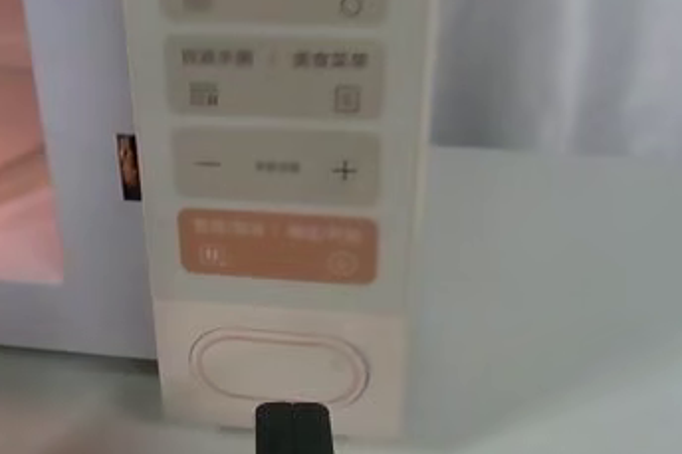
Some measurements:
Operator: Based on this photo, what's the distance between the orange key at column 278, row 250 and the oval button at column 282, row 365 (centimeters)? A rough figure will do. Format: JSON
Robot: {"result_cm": 4}
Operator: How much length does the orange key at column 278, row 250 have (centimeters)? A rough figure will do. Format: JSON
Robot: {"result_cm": 6}
